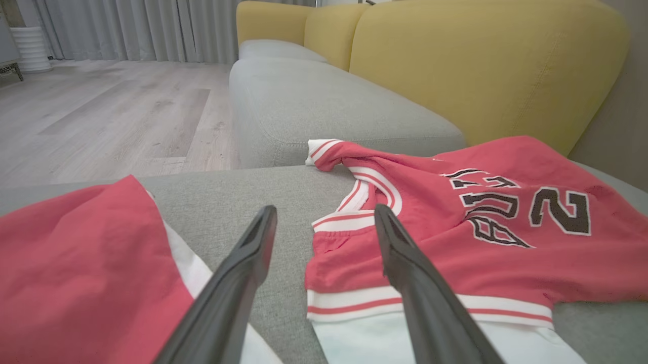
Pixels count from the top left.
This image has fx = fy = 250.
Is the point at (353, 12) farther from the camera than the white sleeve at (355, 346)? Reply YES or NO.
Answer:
YES
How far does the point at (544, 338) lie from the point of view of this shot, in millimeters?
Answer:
roughly 140 mm
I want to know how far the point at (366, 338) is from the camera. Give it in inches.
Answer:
roughly 6 in
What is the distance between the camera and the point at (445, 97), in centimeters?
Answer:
roughly 77 cm
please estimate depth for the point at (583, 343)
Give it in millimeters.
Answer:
roughly 151 mm
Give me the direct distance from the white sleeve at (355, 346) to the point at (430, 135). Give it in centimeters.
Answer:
roughly 58 cm
